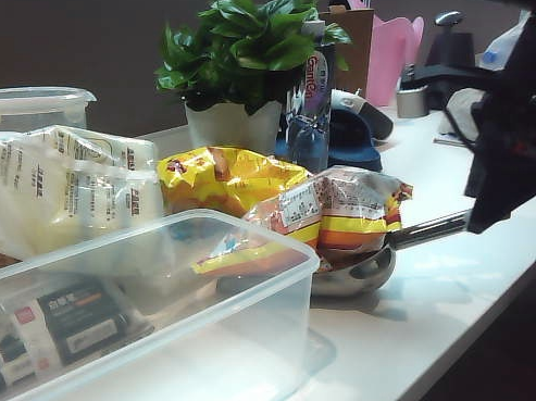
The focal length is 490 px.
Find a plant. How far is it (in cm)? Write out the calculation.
Location: (245, 54)
Edge pixels: (161, 45), (307, 57)
Size in pixels = sqrt((307 - 161)^2 + (57 - 45)^2) = 146 px
Physical size ≈ 20.2 cm
Depth = focal length * physical size / size in pixels = 490 * 20.2 / 146 = 67.8 cm
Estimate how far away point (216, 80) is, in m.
0.638
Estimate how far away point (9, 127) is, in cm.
52.9
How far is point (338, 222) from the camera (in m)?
0.410
